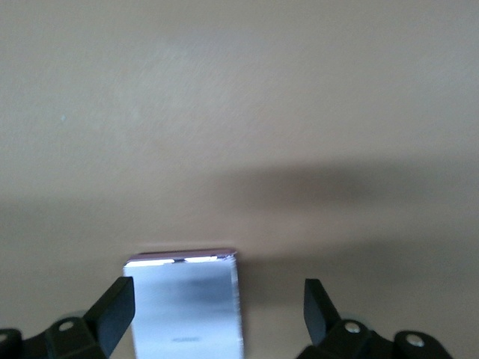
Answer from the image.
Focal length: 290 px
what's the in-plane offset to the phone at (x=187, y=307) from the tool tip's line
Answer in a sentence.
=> Shift it 2.5 cm left and 2.9 cm down.
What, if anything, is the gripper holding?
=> It doesn't seem to be holding anything, as its jaws are open and there is a clear gap beside the right one.
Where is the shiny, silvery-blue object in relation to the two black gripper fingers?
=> It is between the two fingers, next to the left one.
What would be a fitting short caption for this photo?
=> Shiny phone between robot gripper jaws
